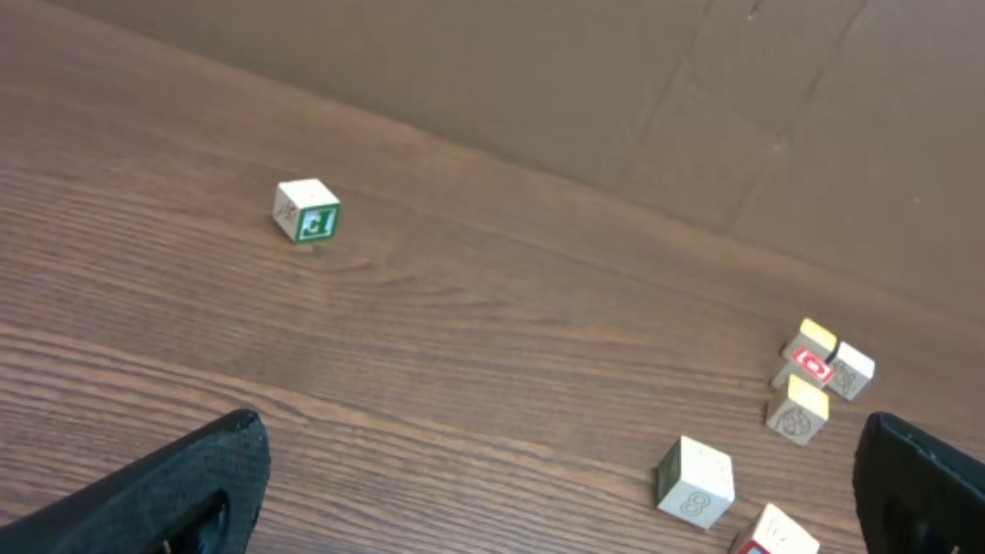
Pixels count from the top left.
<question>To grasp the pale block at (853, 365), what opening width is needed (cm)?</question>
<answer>Roughly 3.2 centimeters.</answer>
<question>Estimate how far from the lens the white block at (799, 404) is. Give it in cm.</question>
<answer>Roughly 38.0 centimeters.</answer>
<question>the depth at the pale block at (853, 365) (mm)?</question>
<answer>Roughly 454 millimeters.</answer>
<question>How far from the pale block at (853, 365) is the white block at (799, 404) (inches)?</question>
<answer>Roughly 4.2 inches.</answer>
